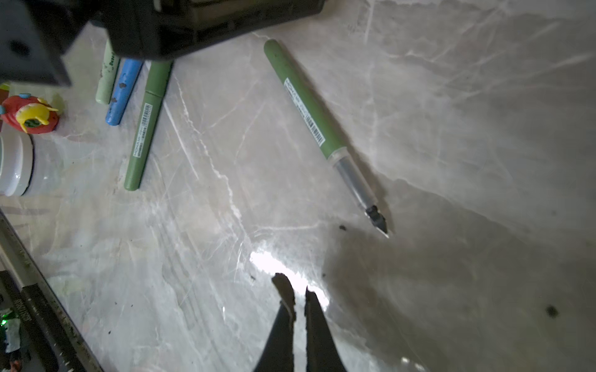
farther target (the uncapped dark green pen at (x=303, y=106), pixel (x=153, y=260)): pixel (x=153, y=260)
